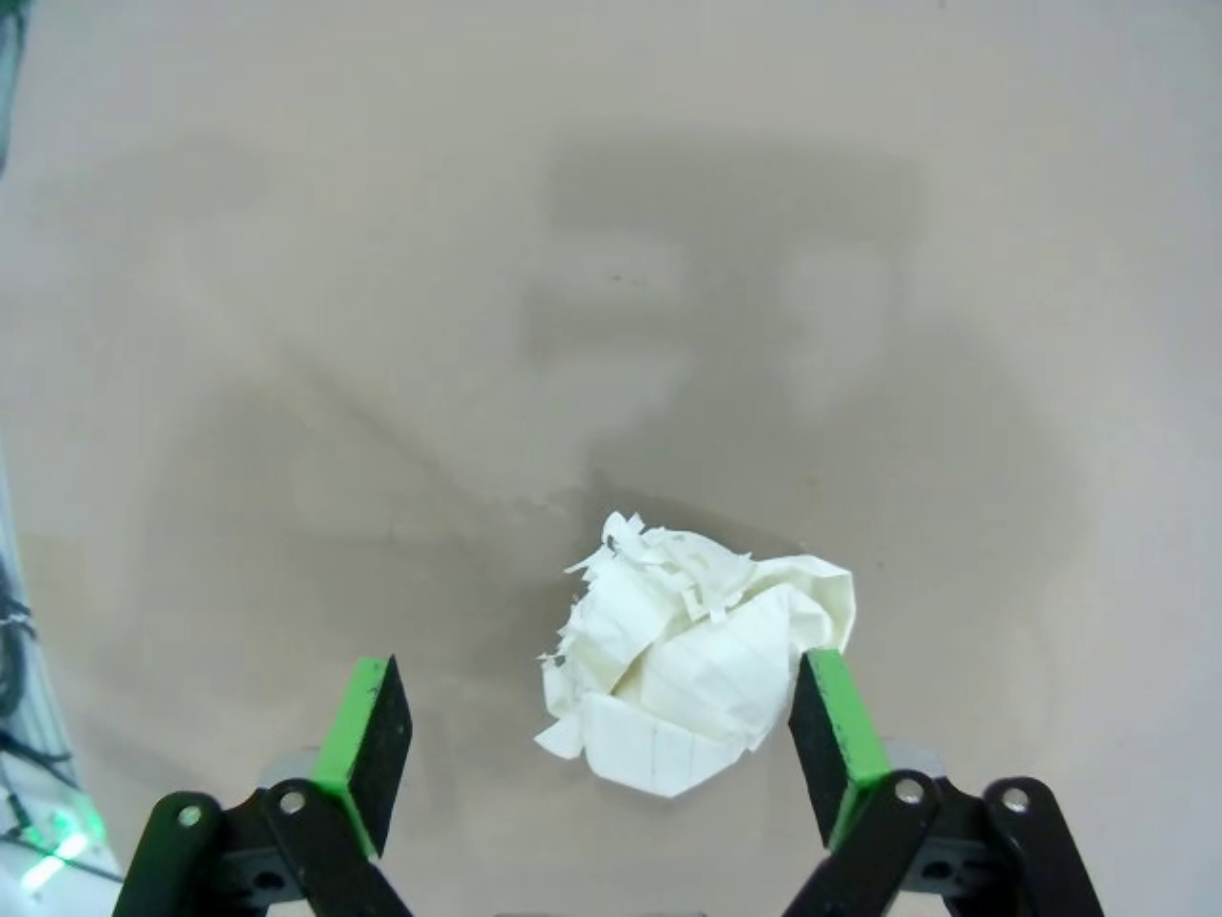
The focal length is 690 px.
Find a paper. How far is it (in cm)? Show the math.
Position in the image: (684, 639)
Opposite edges: (565, 624), (790, 692)
Size in pixels = sqrt((790 - 565)^2 + (692 - 624)^2) = 235 px
Real size: about 4.6 cm
Distance = focal length * real size / size in pixels = 690 * 4.6 / 235 = 13.5 cm
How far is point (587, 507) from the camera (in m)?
0.153
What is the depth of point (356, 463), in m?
0.156
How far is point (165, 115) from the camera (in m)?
0.139
